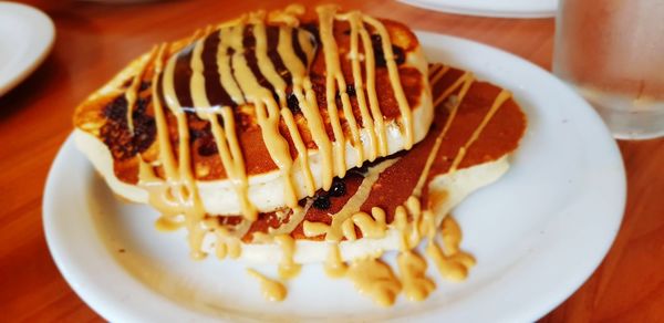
[request] How big is the dessert on plate along its longest side? No need to be exact.
[reply] That's around 18 cm.
[request] How big is the top pancake at pixel (260, 110) along its longest side? No need to be exact.
[reply] It measures roughly 14 cm.
[request] Work out how far the top pancake at pixel (260, 110) is from the camera's viewpoint. No need to be exact.
[reply] About 38 cm.
